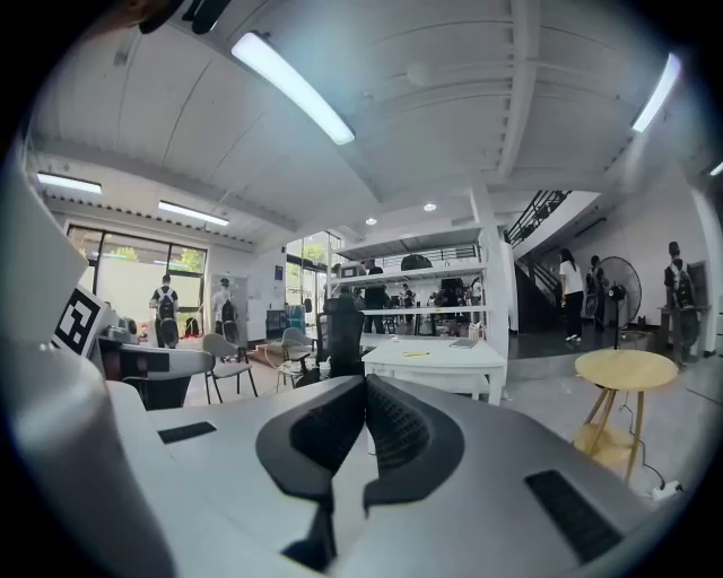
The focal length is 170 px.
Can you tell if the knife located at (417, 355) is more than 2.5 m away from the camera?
No.
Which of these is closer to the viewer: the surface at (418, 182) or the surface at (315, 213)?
surface at (418, 182)
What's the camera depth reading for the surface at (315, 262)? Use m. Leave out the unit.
5.76
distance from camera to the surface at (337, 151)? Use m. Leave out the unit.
1.62
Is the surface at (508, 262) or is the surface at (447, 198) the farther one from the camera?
surface at (508, 262)
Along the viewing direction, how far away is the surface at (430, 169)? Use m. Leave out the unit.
2.09
